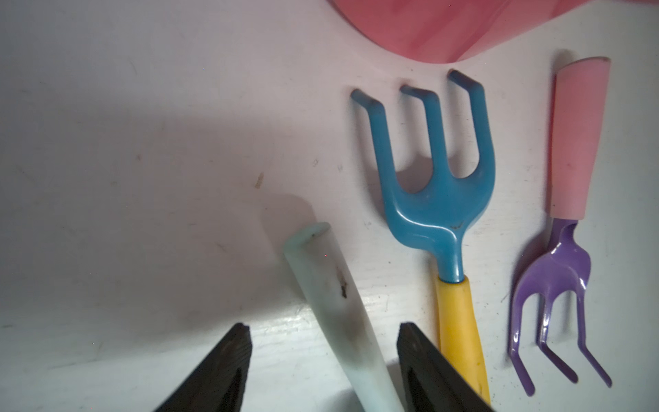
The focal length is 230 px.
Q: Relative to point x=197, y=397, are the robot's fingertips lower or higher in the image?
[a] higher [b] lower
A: [a]
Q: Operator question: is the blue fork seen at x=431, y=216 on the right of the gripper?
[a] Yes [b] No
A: [a]
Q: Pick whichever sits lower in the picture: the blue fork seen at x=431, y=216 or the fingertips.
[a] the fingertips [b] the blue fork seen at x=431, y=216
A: [a]
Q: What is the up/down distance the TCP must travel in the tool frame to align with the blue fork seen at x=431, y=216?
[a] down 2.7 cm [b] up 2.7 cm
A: [b]
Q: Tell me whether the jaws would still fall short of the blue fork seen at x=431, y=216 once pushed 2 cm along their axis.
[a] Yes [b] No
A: [a]
